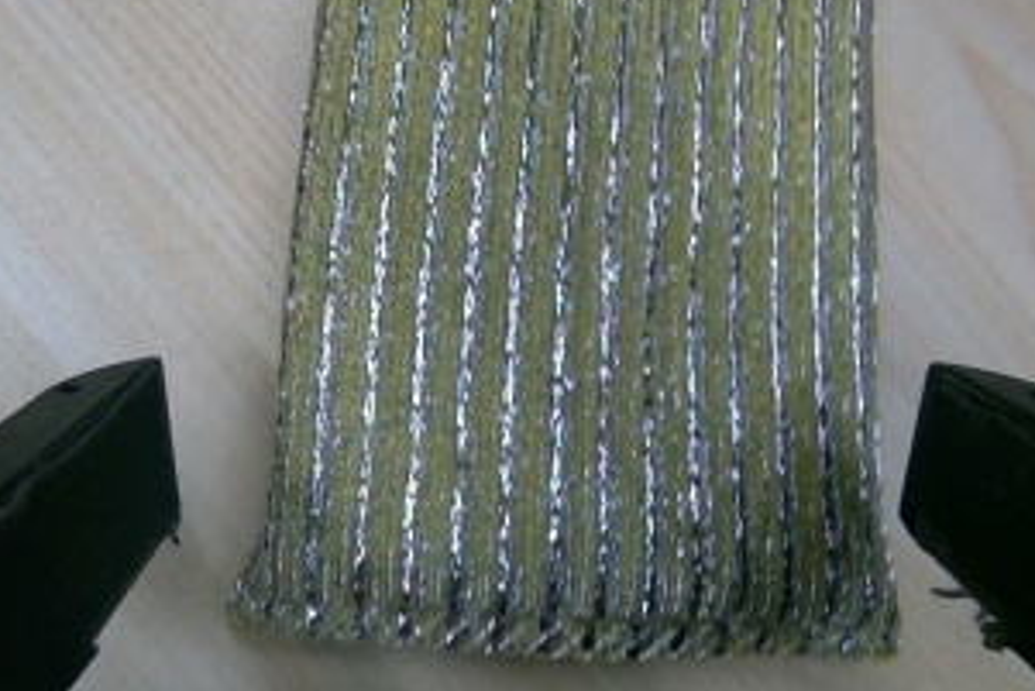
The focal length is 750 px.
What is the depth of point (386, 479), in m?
0.11
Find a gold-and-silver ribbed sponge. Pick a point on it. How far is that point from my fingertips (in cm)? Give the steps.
Where the fingertips would meet: at (529, 379), depth ≈ 11.2 cm
Gold-and-silver ribbed sponge: at (575, 486), depth ≈ 11.0 cm
Forward = object depth - fingertip depth = 11.0 - 11.2 = -0.2 cm
Right of the fingertips ≈ 0.7 cm
Down from the fingertips ≈ 1.6 cm
Distance = √(forward² + right² + down²) = √((-0.2)² + 0.7² + 1.6²) = 1.8 cm
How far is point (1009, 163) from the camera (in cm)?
13.0
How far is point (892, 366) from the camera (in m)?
0.12
